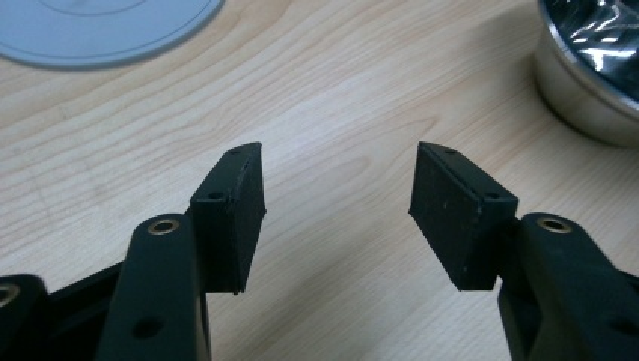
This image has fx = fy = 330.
Find the distance between the disc at column 97, row 30 and the camera. Report lengths in cm. Roughly is fine.
19 centimeters

Estimate, in the real 3D scene, the distance from the disc at column 97, row 30 to the bowl at column 596, row 77. Report lengths in cm. Roughly is fine.
26 centimeters

Which one is more in the foreground, pixel column 621, row 223 or pixel column 467, row 166?
Pixel column 467, row 166

what depth is the bowl at column 596, row 77 at
Report lengths in cm. Roughly is fine.
15 centimeters

Estimate depth: pixel column 476, row 253. Report lengths in cm. Roughly is fine.
8 centimeters

How far away does pixel column 208, row 148 sit from the point where this was shot in cm? Roughly is fine.
17 centimeters

How much distance separates the camera from pixel column 11, row 113 in cm? Roughly is fine.
16 centimeters

Say the depth of pixel column 178, row 17. Report lengths in cm. Roughly is fine.
20 centimeters

